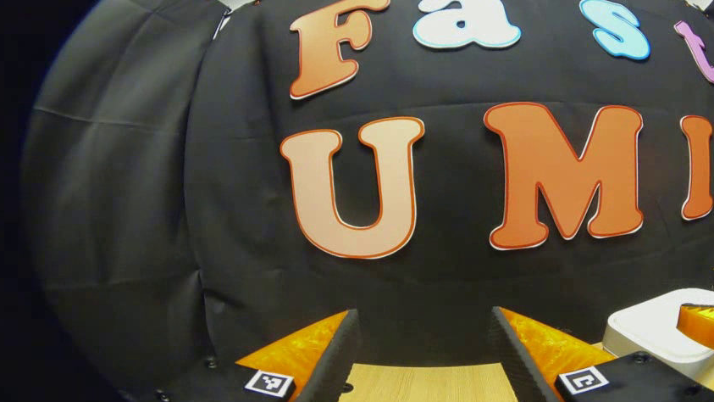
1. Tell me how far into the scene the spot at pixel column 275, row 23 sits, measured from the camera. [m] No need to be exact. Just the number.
0.63
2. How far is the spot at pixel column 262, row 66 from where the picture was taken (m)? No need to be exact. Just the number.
0.63
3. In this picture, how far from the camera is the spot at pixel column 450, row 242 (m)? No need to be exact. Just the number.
0.48
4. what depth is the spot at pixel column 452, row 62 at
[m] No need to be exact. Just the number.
0.47
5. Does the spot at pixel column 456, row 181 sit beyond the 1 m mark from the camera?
No.
